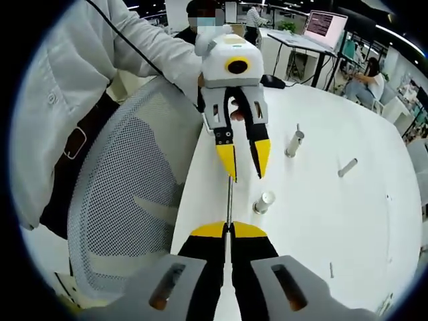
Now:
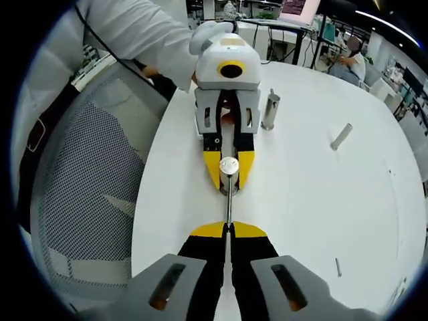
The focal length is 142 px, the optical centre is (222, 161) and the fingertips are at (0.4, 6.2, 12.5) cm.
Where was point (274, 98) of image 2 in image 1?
[299, 136]
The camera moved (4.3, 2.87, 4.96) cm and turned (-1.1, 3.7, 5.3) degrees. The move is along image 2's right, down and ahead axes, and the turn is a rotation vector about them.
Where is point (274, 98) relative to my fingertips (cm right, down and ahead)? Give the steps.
Match in image 1: (299, 136)
Lens distortion: too large to triangulate
Estimated depth ~ 18.7 cm
Right of the camera ~ 7.7 cm
Down from the camera ~ -9.4 cm
Offset = (right, down, depth) - fingertips = (7.7, -9.4, 18.7) - (0.4, 6.2, 12.5) = (7.3, -15.6, 6.2) cm
Would the fingertips close on that exact spot? no
